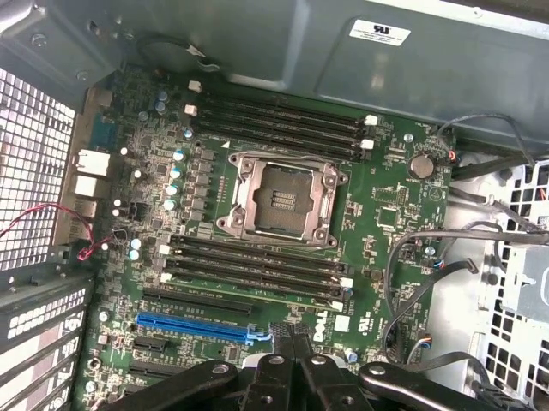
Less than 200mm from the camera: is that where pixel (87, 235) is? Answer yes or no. no
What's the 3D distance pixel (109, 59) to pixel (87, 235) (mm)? around 135mm
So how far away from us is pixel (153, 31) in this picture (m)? around 0.228m
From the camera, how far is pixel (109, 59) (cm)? around 22.6cm
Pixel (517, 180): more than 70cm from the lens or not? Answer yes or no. no
